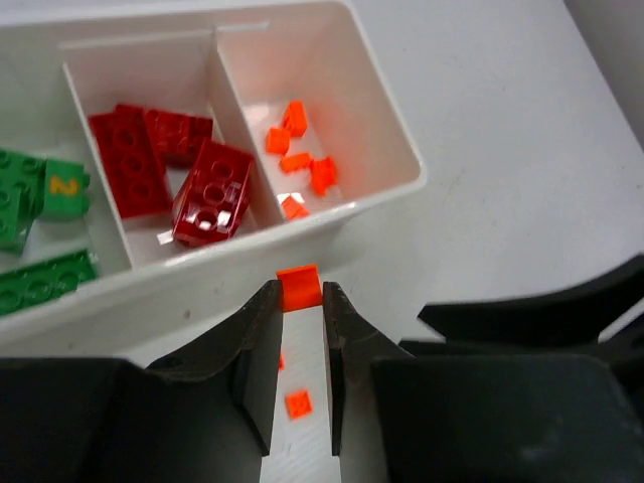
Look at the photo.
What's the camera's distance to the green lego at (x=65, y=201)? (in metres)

0.226

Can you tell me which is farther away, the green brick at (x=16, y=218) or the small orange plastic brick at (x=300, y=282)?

green brick

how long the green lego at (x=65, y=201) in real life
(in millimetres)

33

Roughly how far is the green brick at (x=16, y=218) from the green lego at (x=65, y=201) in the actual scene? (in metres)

0.026

